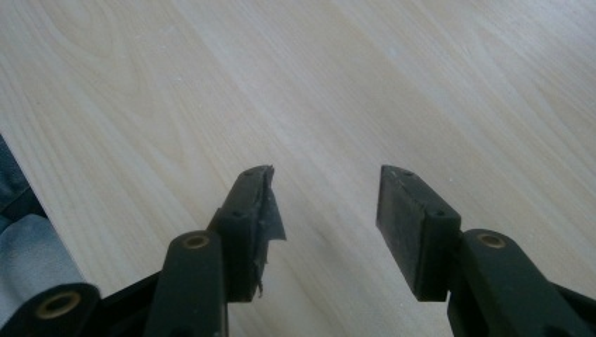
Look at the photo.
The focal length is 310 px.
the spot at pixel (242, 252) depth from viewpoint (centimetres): 7.1
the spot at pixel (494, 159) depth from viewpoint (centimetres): 16.3
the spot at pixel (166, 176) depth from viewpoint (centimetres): 15.1
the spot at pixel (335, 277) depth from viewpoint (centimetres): 14.3
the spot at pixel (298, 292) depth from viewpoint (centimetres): 14.0
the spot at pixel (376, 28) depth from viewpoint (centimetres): 18.1
